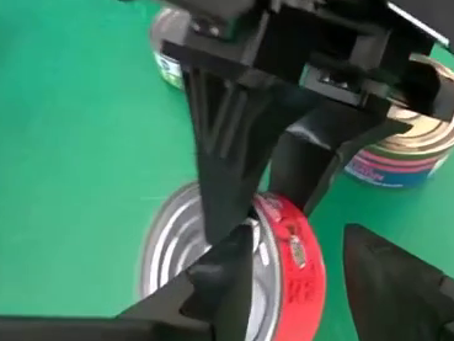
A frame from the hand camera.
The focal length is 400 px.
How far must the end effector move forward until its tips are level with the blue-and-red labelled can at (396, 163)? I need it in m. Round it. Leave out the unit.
0.12
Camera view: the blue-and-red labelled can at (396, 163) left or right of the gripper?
right
